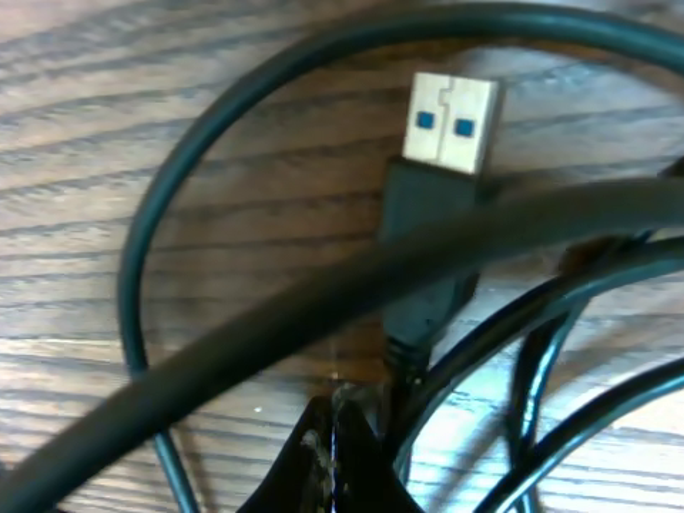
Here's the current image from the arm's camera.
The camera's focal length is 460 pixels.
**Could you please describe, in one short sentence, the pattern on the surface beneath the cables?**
It has a streaky wood-grain pattern with darker lines running across it.

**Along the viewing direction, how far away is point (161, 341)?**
9.4 cm

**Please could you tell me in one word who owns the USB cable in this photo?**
Unknown

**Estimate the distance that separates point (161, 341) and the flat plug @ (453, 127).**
7.0 cm

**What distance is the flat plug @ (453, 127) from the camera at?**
6.4 cm

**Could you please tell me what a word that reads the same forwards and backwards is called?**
A palindrome

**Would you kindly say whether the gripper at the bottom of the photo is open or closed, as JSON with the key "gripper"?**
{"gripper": "closed"}

